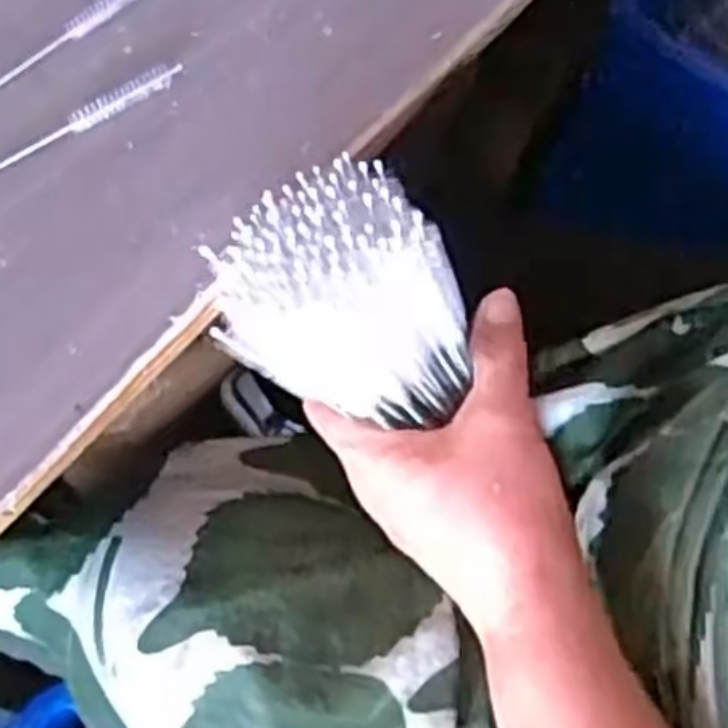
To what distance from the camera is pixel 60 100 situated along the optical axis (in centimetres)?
41.8

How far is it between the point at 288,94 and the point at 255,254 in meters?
0.097

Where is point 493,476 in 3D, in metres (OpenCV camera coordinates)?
(0.041, 0.036, 0.368)

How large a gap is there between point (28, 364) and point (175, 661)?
14.3 cm

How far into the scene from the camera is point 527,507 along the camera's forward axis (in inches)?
14.40

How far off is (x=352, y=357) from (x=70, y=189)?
5.55 inches

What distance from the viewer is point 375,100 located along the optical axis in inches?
17.10

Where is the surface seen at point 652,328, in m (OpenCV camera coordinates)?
(0.125, -0.019, 0.481)

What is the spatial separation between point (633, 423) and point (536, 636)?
0.556ft

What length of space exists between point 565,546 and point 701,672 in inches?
2.16

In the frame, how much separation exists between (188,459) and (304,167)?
0.164 meters

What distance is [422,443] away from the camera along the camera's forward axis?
38.7 centimetres

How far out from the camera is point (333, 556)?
47.1 cm

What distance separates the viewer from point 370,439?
397 mm

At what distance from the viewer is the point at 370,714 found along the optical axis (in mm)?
422

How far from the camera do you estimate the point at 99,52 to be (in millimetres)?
430

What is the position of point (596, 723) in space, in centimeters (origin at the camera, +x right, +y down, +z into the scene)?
(6.5, 10.3, 33.6)

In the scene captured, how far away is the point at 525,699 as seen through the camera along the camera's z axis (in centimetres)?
34.3
